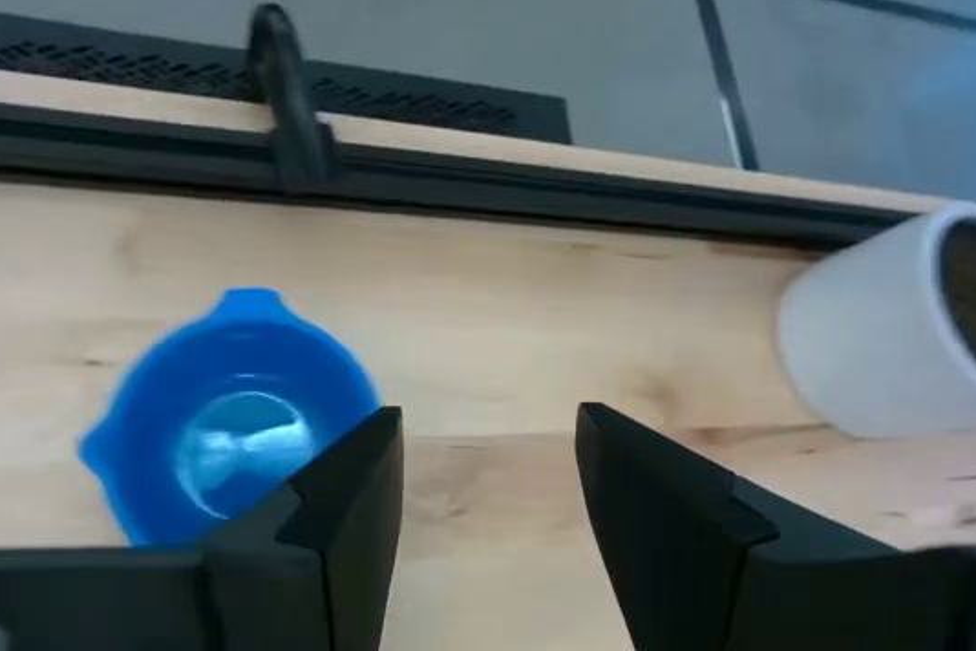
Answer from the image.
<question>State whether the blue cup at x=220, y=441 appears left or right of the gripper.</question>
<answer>left</answer>
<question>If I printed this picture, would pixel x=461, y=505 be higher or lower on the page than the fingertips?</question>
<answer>lower</answer>
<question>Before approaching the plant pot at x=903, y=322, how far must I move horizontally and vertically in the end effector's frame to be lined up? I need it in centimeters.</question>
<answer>17.9cm right; 2.3cm down</answer>
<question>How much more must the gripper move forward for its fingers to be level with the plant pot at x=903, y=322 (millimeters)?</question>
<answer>128mm</answer>
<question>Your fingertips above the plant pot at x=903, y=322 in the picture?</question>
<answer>no</answer>
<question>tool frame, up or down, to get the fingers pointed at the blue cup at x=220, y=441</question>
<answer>down</answer>
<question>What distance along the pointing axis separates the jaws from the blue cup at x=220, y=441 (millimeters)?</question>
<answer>53mm</answer>
